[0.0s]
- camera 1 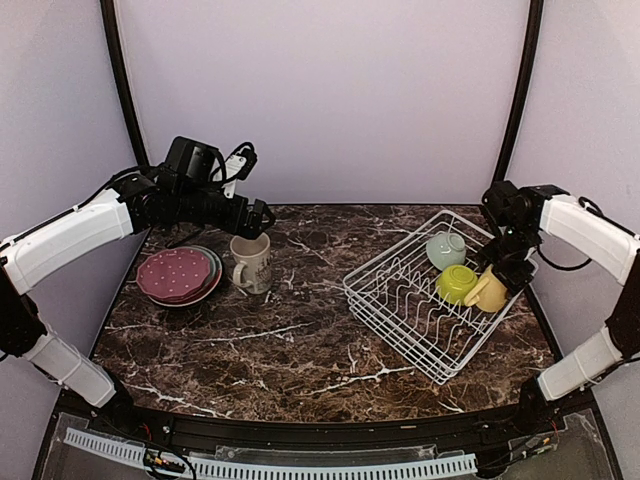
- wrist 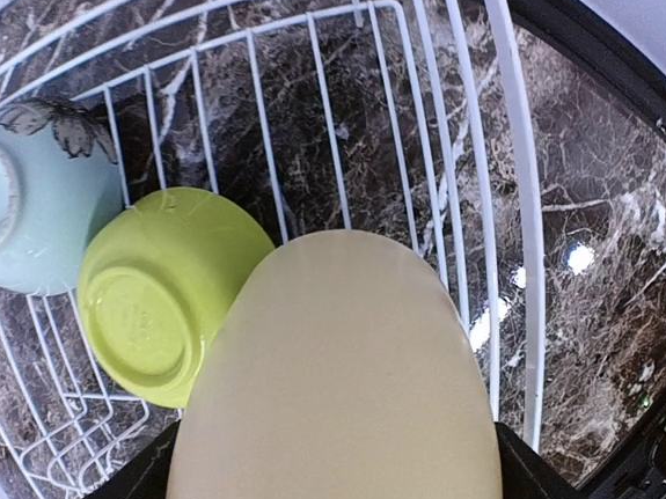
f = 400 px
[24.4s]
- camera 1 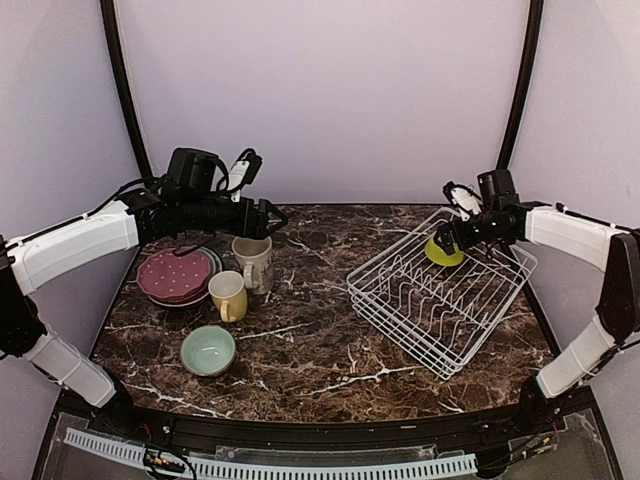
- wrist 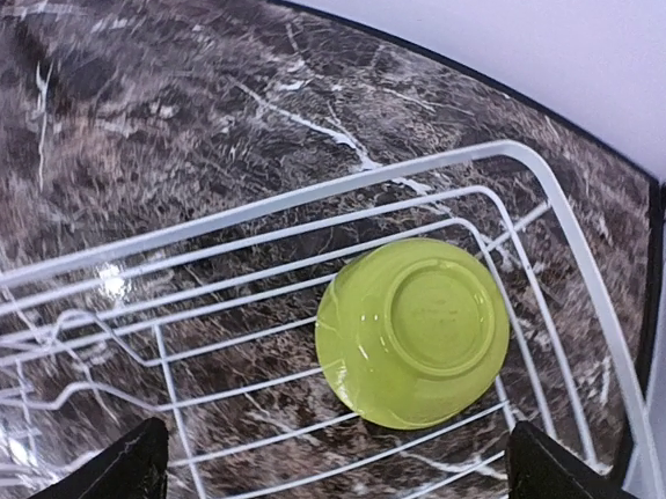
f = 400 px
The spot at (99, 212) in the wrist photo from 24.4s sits 0.262 m from the camera.
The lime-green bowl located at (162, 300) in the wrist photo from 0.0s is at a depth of 0.147 m.
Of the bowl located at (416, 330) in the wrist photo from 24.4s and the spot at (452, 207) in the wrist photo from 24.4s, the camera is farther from the spot at (452, 207) in the wrist photo from 24.4s.
